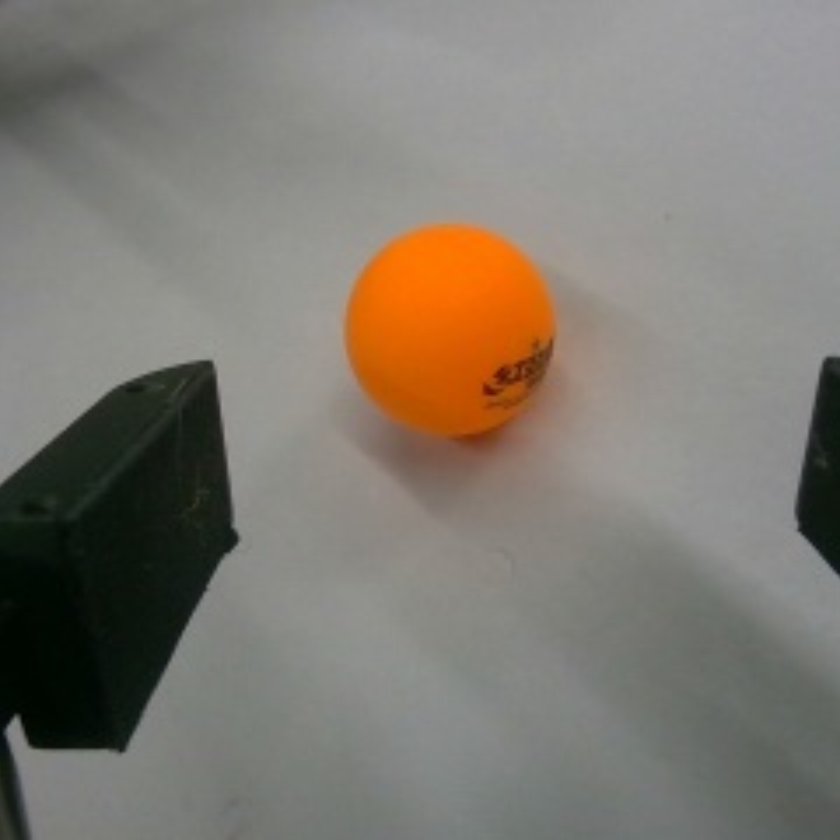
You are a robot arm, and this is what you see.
For the orange ball, the width is 3.7 centimeters.
The distance between the camera and the orange ball comes out to 12.7 centimeters.
